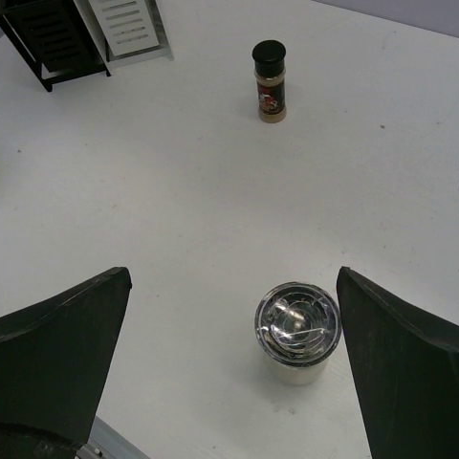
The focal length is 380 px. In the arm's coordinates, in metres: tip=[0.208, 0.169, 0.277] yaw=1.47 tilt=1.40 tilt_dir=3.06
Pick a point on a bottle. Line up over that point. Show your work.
Bottle: at (268, 54)
Going straight down, the gripper lands at: (260, 350)
Error right in the image ≈ 0.010 m
Error up in the image ≈ 0.348 m
Image right, in the arm's axes = (cos(yaw), sin(yaw)) = (cos(1.47), sin(1.47)) = (0.101, 0.995)
Image up, in the arm's axes = (-sin(yaw), cos(yaw)) = (-0.995, 0.101)
Move = error right × image right + error up × image up = 0.010 × (0.101, 0.995) + 0.348 × (-0.995, 0.101) = (-0.345, 0.045) m
Target = tip + move = (0.208, 0.169) + (-0.345, 0.045) = (-0.137, 0.214) m
Length of the move = √((-0.345)² + 0.045²) = 0.348 m
Lined up before moving (within 0.02 m)? 0.348 ≥ 0.02, so no
